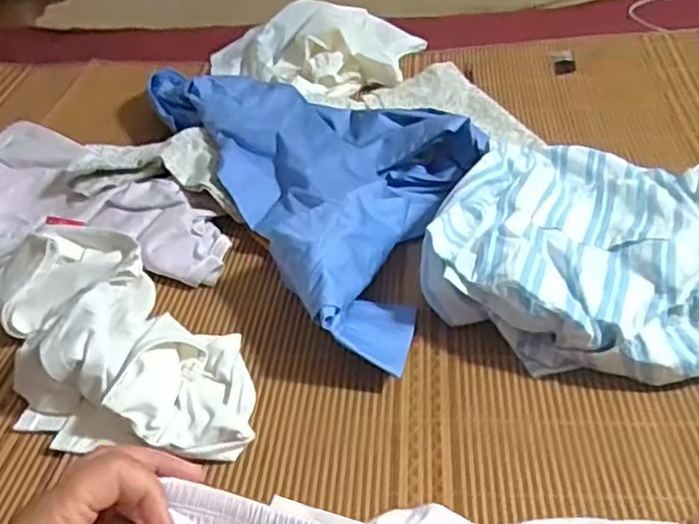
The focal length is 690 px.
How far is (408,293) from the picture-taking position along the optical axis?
2.271 feet

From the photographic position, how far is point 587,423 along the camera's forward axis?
21.92 inches

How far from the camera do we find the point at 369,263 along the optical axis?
658 millimetres

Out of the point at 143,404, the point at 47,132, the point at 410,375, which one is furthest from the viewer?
the point at 47,132

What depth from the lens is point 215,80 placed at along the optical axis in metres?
0.966

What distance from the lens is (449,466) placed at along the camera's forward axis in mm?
523

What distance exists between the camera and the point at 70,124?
106.9cm

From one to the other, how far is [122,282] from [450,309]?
308mm

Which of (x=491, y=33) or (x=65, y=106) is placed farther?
(x=491, y=33)

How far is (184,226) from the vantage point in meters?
0.734

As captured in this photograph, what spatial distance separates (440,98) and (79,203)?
0.529 m

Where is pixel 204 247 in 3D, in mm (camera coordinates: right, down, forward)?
(-153, -15, 728)

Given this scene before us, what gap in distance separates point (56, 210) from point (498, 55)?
2.379 feet

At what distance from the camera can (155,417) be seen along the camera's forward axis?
53.6 centimetres

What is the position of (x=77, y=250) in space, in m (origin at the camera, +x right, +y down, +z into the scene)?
(-0.268, -0.012, 0.675)

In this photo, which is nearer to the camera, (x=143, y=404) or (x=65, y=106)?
(x=143, y=404)

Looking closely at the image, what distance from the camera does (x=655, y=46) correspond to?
1089 millimetres

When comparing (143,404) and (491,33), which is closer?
(143,404)

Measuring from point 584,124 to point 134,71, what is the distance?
762 mm

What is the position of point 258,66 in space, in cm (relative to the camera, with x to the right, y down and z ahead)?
(-14.3, -30.7, 108.3)

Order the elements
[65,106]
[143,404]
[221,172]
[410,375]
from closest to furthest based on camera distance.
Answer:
1. [143,404]
2. [410,375]
3. [221,172]
4. [65,106]

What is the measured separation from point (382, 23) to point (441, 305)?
70.1cm

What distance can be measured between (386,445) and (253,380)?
0.134 meters
